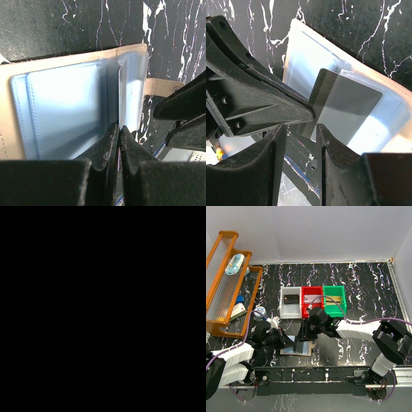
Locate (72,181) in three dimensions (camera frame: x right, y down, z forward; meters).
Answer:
(-0.005, 0.013, 0.031)

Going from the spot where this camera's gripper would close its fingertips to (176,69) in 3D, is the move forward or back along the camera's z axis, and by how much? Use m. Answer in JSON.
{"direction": "forward", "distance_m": 0.158}

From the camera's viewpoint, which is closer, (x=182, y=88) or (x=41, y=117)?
(x=41, y=117)

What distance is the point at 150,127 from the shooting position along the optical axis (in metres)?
0.291

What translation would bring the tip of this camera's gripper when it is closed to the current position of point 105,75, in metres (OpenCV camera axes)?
(-0.011, -0.041, -0.001)

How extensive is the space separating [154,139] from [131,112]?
15.3 centimetres

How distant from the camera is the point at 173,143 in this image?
11.9 cm

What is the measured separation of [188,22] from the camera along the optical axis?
0.284m

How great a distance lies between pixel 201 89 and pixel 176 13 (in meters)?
0.152

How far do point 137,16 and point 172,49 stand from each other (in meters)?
0.115

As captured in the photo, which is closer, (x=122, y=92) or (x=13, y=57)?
(x=13, y=57)

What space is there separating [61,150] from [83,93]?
4.2 cm

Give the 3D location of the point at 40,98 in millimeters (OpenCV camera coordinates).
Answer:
(-36, -2, 111)

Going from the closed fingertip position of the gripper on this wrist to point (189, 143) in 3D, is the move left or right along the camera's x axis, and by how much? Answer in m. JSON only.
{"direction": "right", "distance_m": 0.045}

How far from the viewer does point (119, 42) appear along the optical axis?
163 mm

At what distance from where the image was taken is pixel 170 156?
1.575 feet

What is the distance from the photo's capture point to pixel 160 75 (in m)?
0.257

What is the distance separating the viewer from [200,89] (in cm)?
13.6

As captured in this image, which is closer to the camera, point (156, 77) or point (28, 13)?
point (28, 13)

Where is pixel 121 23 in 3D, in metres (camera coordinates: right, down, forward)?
(0.016, -0.068, 0.157)

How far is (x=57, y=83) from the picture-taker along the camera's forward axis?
11.7cm

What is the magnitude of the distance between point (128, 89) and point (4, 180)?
0.157 m

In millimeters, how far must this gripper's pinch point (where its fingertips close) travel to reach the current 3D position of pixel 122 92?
34

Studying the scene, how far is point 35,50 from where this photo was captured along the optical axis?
0.352 ft

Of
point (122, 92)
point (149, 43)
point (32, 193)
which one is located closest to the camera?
point (32, 193)

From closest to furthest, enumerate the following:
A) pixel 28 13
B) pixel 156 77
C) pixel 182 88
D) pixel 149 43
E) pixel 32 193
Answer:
1. pixel 32 193
2. pixel 28 13
3. pixel 182 88
4. pixel 149 43
5. pixel 156 77

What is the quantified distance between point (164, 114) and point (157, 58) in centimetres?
11.2
